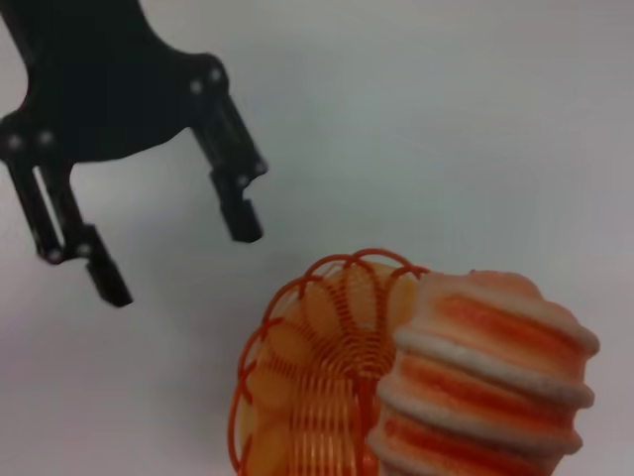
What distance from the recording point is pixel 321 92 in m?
0.411

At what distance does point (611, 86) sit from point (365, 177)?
0.202 metres

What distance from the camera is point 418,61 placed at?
43.1 cm

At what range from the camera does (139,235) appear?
1.161ft

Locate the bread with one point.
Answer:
(485,378)

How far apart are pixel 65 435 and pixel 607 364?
29.7cm

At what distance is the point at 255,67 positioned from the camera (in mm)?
415

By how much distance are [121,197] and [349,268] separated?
0.478 feet

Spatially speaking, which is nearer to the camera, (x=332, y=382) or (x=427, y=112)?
(x=332, y=382)

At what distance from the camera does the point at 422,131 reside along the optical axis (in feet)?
1.331

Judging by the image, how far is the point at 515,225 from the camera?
382mm

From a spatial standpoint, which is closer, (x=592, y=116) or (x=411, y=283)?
(x=411, y=283)

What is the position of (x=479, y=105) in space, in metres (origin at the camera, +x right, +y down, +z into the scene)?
(0.109, -0.093, 0.420)

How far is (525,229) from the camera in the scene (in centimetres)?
38.1

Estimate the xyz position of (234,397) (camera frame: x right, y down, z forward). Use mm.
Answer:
(-46, 80, 307)

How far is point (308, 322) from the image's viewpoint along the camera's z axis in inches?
12.61

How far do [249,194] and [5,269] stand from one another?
0.466ft

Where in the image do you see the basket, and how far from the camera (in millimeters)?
(297, 337), 317 millimeters
